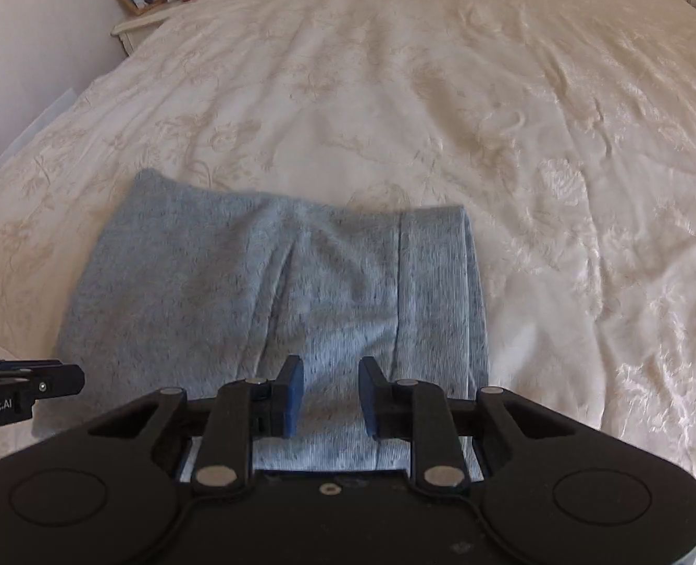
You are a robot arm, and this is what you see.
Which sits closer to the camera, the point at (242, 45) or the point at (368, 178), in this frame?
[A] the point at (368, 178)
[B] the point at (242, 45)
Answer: [A] the point at (368, 178)
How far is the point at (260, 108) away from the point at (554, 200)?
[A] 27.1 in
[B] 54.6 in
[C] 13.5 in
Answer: [C] 13.5 in
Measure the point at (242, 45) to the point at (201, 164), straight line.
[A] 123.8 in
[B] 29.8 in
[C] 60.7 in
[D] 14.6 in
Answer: [D] 14.6 in
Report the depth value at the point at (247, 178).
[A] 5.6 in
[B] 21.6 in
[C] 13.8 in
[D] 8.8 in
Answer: [C] 13.8 in
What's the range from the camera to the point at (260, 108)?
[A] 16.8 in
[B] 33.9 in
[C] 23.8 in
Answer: [A] 16.8 in
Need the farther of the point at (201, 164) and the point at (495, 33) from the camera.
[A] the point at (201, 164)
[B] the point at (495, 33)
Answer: [B] the point at (495, 33)
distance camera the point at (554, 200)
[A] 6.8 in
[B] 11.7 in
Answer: [B] 11.7 in
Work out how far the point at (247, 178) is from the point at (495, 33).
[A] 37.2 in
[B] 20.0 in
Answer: [B] 20.0 in
